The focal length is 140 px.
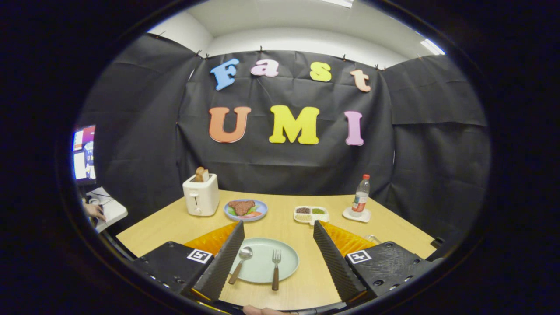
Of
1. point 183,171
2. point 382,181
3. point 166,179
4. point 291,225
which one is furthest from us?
point 382,181

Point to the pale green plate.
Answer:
(262, 266)

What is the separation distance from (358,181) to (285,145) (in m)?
0.678

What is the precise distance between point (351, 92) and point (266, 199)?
1.156 metres

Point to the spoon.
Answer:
[241, 264]

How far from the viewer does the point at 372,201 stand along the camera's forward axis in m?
0.714

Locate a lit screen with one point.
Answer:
[83,153]

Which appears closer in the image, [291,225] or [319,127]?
[291,225]

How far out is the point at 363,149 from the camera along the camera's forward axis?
1017 millimetres

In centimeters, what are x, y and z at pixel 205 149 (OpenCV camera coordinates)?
(-57.3, -10.0, 91.9)

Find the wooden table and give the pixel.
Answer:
(302,284)

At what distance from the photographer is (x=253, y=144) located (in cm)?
98.7

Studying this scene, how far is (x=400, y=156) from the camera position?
87.0 centimetres

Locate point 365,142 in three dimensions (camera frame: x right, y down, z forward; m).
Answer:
(0.664, -0.178, 1.011)

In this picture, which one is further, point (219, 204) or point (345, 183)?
point (345, 183)

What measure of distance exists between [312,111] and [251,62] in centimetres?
74.1

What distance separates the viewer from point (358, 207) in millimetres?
543

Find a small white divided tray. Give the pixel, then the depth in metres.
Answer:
(310, 214), 0.577 metres

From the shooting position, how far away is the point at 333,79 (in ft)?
3.138

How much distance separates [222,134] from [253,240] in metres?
0.851

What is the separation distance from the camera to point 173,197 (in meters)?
0.770

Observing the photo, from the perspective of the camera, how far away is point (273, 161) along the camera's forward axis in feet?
3.303

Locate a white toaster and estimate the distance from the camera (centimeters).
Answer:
(200,195), 46.3 centimeters
